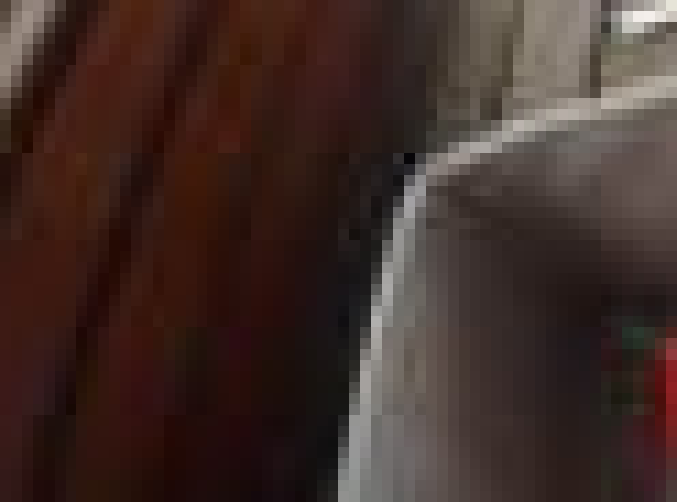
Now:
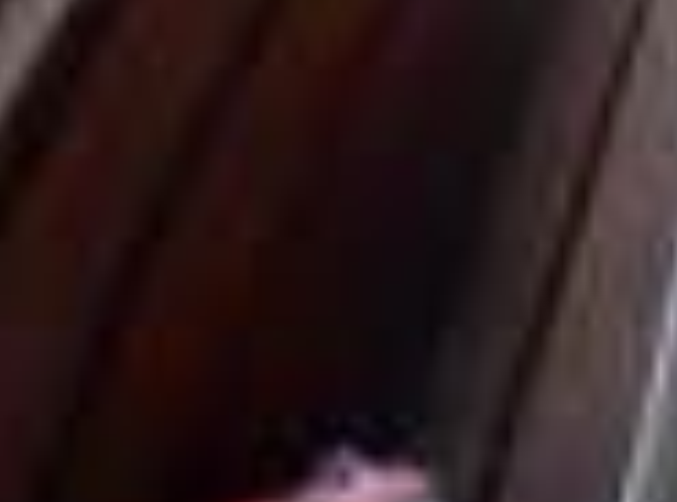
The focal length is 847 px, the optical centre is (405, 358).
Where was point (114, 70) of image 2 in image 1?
[27, 205]
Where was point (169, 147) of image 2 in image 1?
[85, 265]
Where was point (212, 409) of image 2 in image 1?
[155, 494]
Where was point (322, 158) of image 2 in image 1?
[228, 254]
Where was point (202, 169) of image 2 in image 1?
[117, 280]
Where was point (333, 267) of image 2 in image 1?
[251, 351]
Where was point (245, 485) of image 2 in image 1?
out of view
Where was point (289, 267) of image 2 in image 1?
[210, 357]
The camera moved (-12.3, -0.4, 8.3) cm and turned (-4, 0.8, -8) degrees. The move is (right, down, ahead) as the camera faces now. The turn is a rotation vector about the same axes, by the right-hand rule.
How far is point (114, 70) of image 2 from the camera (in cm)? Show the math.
Match in image 1: (27, 205)
Lens distortion: too large to triangulate
Depth by eye ≈ 85.7 cm
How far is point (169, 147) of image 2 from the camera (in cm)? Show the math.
Match in image 1: (85, 265)
Lens distortion: too large to triangulate
Depth by eye ≈ 90.1 cm
